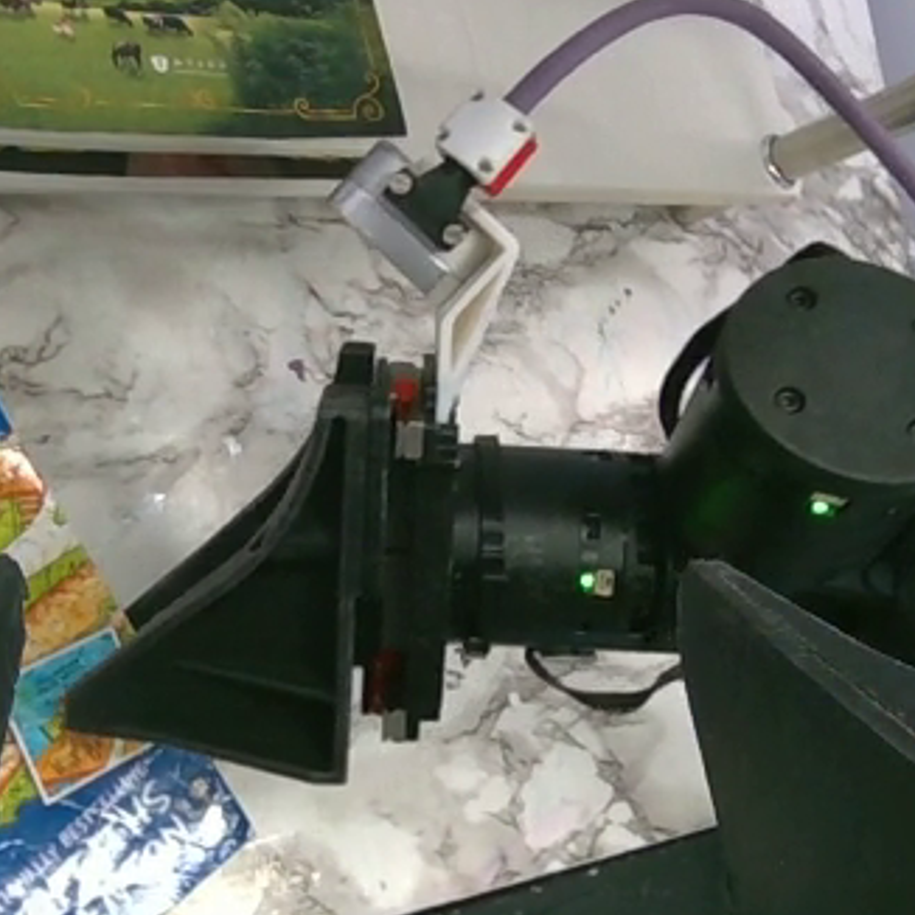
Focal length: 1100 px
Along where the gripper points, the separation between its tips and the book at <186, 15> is 22 cm.
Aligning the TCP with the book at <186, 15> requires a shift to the left.
